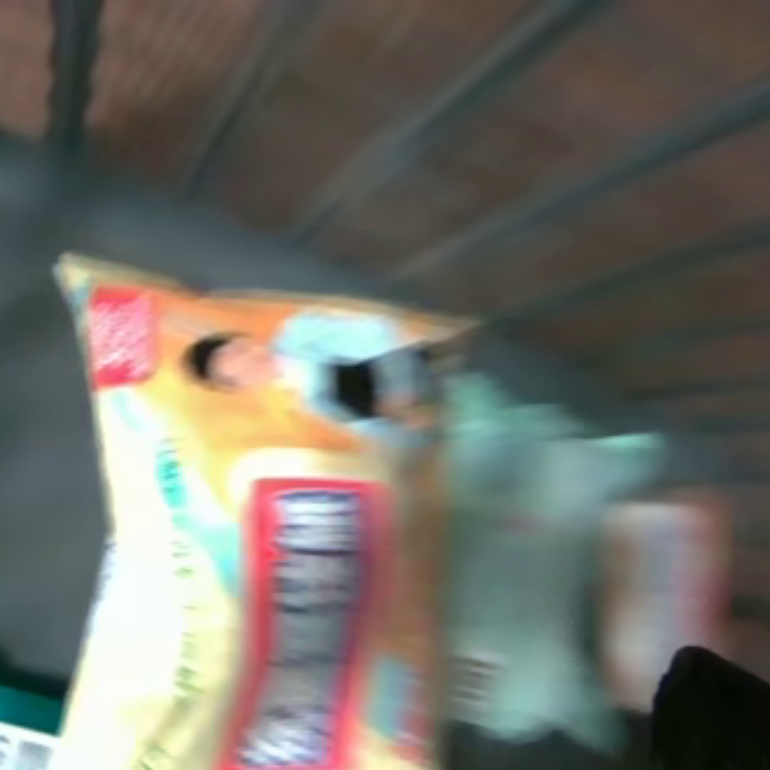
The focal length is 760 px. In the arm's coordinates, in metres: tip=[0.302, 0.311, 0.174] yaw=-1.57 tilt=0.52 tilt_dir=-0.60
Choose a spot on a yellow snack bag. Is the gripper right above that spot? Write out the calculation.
Yellow snack bag: at (250, 726)
Spot straight below the gripper: (152, 530)
Error right in the picture ≈ 0.026 m
Error up in the picture ≈ -0.054 m
Picture right, in the arm's axes = (cos(yaw), sin(yaw)) = (cos(-1.57), sin(-1.57)) = (0.001, -1.000)
Picture up, in the arm's axes = (-sin(yaw), cos(yaw)) = (1.000, 0.001)
Move = error right × picture right + error up × picture up = 0.026 × (0.001, -1.000) + (-0.054) × (1.000, 0.001) = (-0.054, -0.026) m
New position = tip + move = (0.302, 0.311) + (-0.054, -0.026) = (0.248, 0.285) m
Distance to move = √((-0.054)² + (-0.026)²) = 0.060 m
Lined up (within 0.02 m)? 0.060 ≥ 0.02, so no
